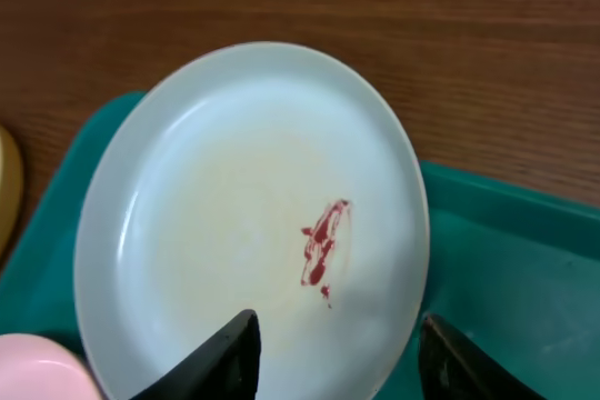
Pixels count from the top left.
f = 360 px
If I flick the teal tray at pixel column 552, row 267 sideways toward whichever left-or-right border of the image is farthest, does it go right or left?
Left.
For the slowest grab of the teal tray at pixel column 552, row 267, should the gripper parked at the right or left edge of the picture be used?
Left.
